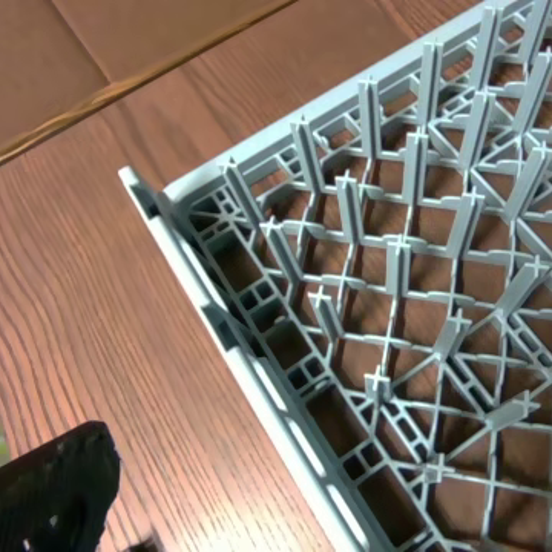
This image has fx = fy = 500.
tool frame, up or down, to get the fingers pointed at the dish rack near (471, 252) Down
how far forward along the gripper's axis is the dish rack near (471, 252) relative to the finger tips ~26.1 centimeters
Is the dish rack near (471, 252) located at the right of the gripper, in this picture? Yes
